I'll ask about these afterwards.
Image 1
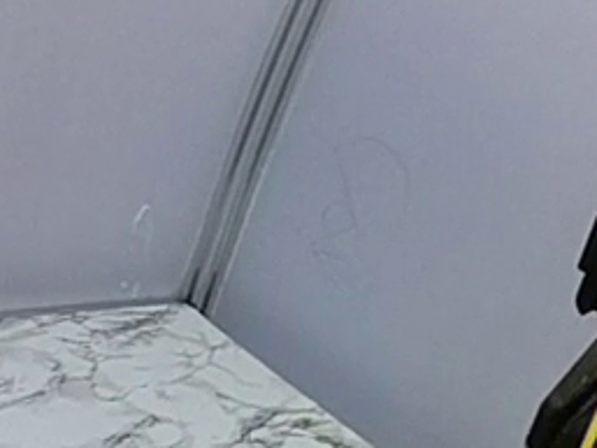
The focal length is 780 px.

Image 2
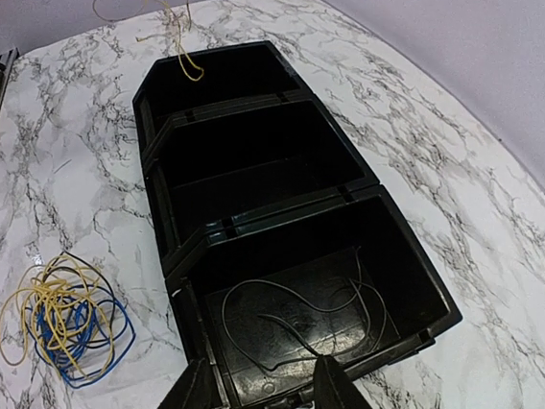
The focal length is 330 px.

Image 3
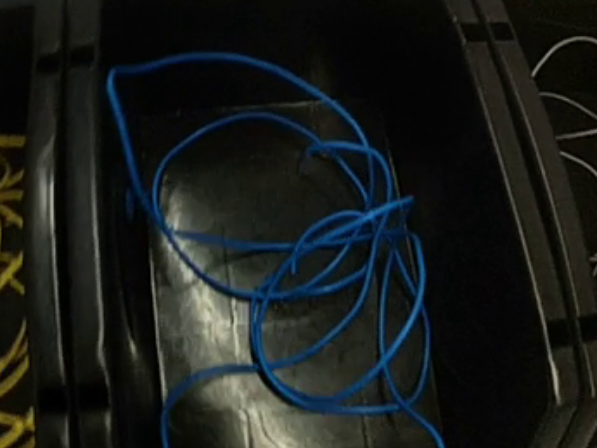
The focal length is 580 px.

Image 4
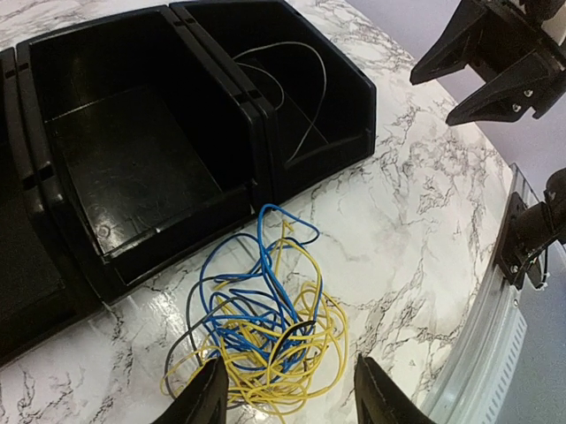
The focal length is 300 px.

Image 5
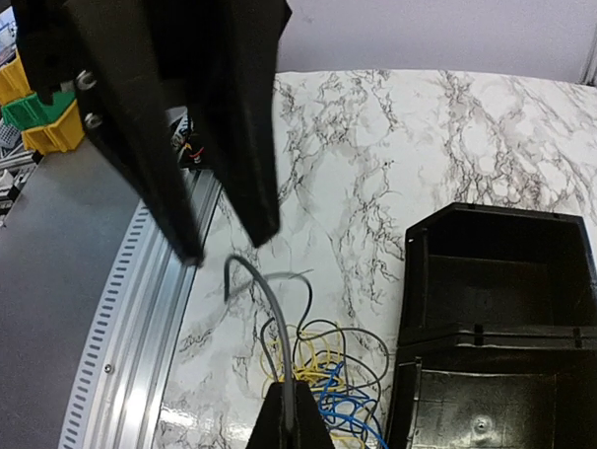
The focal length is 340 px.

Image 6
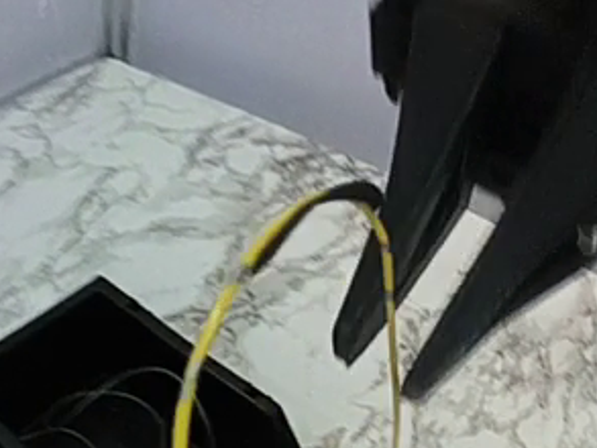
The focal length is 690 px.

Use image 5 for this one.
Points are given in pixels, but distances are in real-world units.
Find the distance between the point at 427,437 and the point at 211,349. 0.221 m.
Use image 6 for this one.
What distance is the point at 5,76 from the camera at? 0.716 m.
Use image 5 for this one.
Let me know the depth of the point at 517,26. 0.495 m.
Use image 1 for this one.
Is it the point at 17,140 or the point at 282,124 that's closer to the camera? The point at 17,140.
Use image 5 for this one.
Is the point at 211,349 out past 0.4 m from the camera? Nope.
